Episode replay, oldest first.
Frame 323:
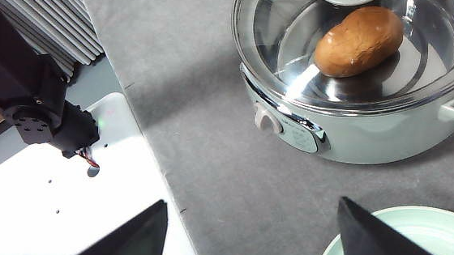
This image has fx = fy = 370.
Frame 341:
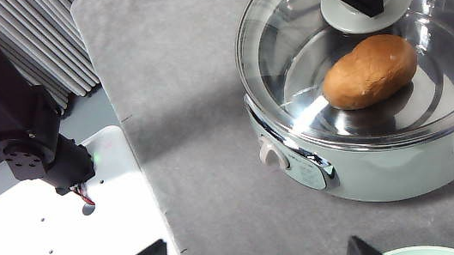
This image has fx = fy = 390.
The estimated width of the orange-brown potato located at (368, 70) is 59mm.
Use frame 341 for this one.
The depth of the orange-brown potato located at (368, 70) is 361mm.
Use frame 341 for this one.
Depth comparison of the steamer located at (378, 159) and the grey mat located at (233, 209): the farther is the grey mat.
